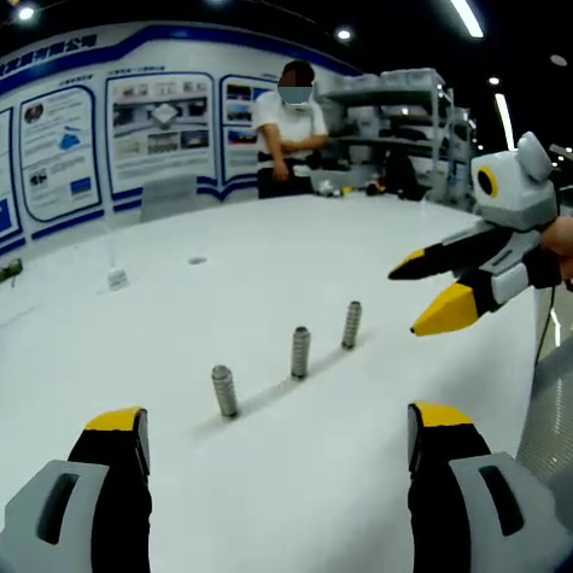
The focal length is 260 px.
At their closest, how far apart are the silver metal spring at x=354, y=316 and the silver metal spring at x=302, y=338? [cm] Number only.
6
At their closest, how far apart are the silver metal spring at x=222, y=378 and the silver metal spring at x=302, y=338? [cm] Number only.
6
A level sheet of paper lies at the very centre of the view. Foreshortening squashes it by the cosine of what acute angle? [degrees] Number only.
62
